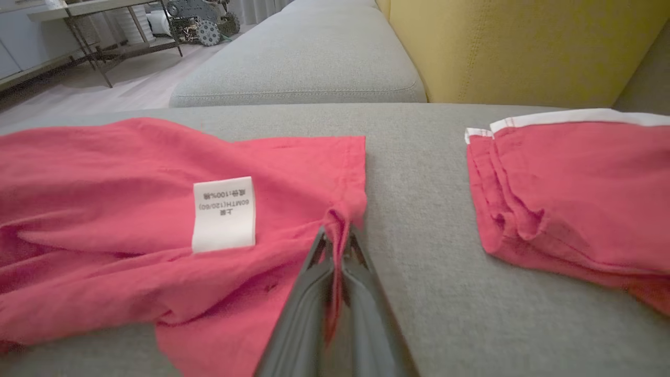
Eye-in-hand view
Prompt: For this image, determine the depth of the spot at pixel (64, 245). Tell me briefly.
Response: The distance between the lens and the spot at pixel (64, 245) is 14.0 cm.

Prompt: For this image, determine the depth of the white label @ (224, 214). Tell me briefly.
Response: The distance between the lens and the white label @ (224, 214) is 13.8 cm.

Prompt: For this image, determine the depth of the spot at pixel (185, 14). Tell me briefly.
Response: The distance between the lens and the spot at pixel (185, 14) is 233.2 cm.

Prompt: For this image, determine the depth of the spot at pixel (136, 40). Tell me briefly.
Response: The distance between the lens and the spot at pixel (136, 40) is 254.2 cm.

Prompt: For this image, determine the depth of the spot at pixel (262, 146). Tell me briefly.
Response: The distance between the lens and the spot at pixel (262, 146) is 23.2 cm.

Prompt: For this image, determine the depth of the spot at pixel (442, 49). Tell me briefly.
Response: The distance between the lens and the spot at pixel (442, 49) is 47.7 cm.

